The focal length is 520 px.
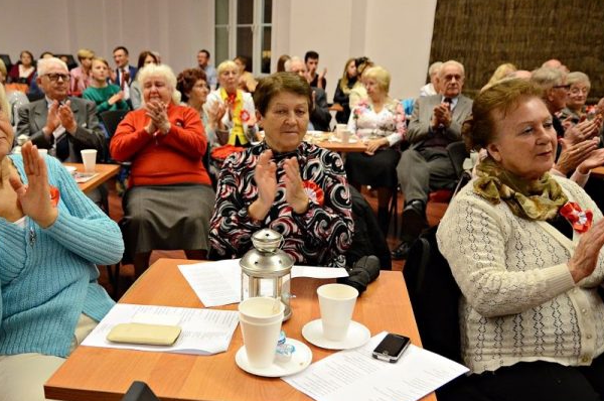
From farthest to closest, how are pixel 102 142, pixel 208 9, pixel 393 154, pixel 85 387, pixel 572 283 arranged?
pixel 208 9
pixel 393 154
pixel 102 142
pixel 572 283
pixel 85 387

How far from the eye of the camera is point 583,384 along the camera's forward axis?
1459mm

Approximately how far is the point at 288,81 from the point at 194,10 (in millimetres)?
9290

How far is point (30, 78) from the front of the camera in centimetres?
941

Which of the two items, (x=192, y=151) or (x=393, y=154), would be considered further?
(x=393, y=154)

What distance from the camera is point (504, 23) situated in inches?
261

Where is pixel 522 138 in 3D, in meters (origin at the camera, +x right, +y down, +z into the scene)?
(0.67, -0.19, 1.61)

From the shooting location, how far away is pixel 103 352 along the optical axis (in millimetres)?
1107

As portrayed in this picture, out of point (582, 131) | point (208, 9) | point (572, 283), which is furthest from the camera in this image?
point (208, 9)

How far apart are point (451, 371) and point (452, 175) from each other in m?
3.35

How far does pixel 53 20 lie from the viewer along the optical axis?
1163cm

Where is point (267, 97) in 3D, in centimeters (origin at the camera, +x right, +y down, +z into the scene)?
(-13, -39, 200)

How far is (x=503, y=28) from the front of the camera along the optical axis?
6.64 meters

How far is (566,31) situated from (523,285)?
5909 mm

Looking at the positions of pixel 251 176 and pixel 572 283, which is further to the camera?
pixel 251 176

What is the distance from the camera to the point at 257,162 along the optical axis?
183 centimetres

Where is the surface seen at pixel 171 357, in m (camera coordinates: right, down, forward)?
(-0.28, 0.33, 1.09)

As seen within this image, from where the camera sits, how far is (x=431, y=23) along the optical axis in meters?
7.16

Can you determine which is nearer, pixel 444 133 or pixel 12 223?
pixel 12 223

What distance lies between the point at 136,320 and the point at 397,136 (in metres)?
3.72

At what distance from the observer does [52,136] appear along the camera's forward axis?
11.4ft

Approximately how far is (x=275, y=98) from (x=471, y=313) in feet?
3.37

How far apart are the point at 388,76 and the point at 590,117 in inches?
67.0
